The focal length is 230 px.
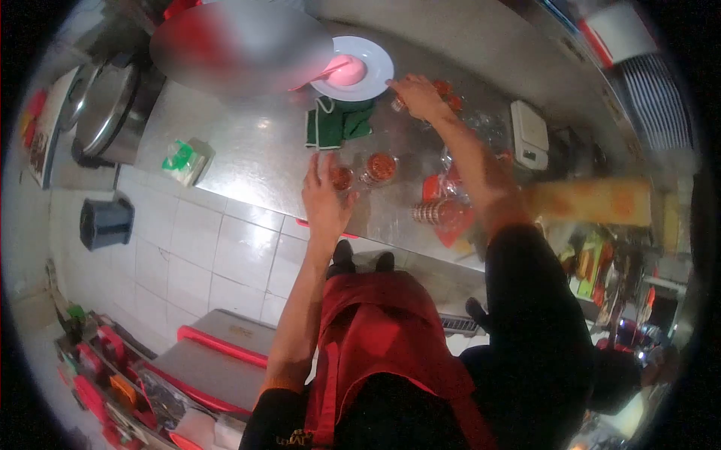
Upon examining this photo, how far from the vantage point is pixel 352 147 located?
53.1 centimetres

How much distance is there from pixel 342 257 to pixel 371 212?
33.90 inches

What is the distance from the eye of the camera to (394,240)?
564mm

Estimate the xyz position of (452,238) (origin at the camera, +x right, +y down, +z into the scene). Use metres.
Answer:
(0.252, 0.031, 0.564)

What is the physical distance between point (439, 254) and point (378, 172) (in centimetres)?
29.5

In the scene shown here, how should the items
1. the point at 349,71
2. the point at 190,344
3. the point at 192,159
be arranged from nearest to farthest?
the point at 192,159, the point at 349,71, the point at 190,344

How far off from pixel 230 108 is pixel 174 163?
21.8cm

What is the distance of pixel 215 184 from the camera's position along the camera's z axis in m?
0.496

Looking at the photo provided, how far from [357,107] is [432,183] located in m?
0.260

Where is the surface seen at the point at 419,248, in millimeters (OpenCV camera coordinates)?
(160, 56, 570)

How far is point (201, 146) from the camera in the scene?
486 millimetres

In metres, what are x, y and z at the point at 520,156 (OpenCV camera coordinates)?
(0.515, -0.218, 0.569)

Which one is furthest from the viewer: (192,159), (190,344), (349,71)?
(190,344)

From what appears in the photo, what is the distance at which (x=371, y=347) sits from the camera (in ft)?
1.084

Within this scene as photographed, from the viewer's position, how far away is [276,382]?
27.0 cm

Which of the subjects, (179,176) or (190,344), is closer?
(179,176)

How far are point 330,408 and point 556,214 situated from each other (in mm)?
823

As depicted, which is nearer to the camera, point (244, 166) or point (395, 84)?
point (395, 84)

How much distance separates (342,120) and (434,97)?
0.719 ft

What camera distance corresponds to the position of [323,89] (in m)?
0.499

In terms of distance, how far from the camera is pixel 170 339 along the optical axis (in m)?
1.214

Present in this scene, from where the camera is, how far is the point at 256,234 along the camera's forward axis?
54.29 inches
